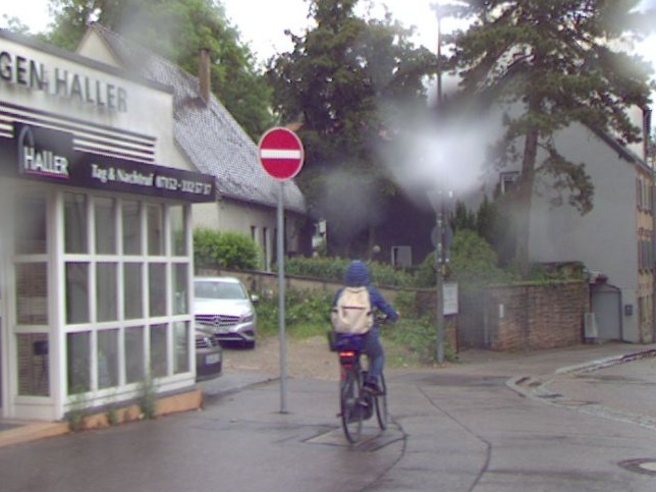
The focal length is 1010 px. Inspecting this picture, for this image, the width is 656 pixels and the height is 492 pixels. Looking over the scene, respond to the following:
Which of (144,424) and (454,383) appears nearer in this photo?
(144,424)

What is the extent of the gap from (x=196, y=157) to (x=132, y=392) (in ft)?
82.4

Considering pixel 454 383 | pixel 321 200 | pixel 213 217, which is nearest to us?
pixel 454 383

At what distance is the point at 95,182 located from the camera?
9.60m

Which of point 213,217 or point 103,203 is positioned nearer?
point 103,203

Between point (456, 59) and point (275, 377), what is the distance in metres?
19.7

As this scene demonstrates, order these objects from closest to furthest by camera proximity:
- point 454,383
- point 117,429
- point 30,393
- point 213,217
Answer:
point 117,429 < point 30,393 < point 454,383 < point 213,217

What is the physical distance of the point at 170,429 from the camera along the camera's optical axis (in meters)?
9.77

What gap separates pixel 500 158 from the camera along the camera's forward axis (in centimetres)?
3459

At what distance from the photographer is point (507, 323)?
98.9ft

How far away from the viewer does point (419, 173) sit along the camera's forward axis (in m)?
43.4

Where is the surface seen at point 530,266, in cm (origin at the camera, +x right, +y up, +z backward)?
(682, -68, -3528)

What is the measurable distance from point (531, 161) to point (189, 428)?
1057 inches

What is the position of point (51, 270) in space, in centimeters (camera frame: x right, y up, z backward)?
(-265, -22, -946)

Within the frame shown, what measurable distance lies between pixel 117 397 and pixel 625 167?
3420cm

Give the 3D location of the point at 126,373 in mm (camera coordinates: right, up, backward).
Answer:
(-2351, -1421, -11567)

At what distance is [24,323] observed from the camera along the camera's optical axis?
33.3 feet

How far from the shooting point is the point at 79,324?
971cm

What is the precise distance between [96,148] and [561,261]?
30521 mm

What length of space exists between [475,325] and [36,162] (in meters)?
23.6

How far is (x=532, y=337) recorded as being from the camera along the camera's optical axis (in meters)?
32.2

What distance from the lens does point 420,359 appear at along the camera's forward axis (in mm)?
22481

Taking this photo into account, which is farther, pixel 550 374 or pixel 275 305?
pixel 275 305
